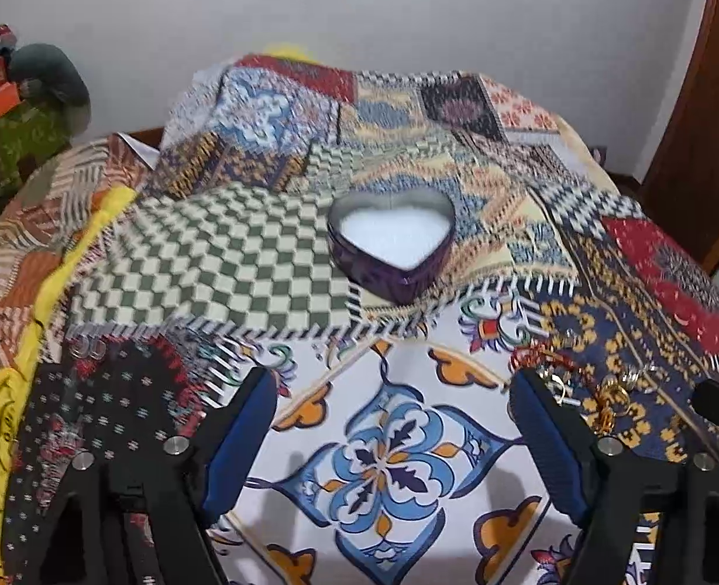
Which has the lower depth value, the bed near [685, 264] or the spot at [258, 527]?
The spot at [258, 527].
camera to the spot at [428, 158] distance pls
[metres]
0.398 m.
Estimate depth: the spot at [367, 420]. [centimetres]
18.3 cm.
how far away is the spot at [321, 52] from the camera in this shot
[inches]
44.8 in.
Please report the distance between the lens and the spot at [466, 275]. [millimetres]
243 mm.
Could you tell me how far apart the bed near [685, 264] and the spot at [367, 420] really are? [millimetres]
374 mm.
